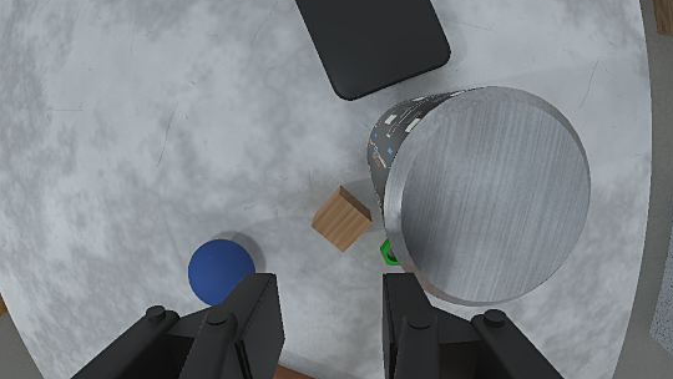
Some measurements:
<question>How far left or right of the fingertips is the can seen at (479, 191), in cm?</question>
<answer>Right: 3.9 centimetres.</answer>
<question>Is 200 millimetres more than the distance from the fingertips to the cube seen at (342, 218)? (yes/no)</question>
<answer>Yes.</answer>
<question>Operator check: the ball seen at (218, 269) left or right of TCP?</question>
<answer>Left.</answer>
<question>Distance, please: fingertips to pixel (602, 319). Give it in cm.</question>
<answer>28.0 centimetres.</answer>
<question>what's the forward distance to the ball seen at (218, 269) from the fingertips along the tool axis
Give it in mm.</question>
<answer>84 millimetres.</answer>
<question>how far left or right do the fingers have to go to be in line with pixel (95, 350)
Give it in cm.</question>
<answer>Left: 24.6 centimetres.</answer>
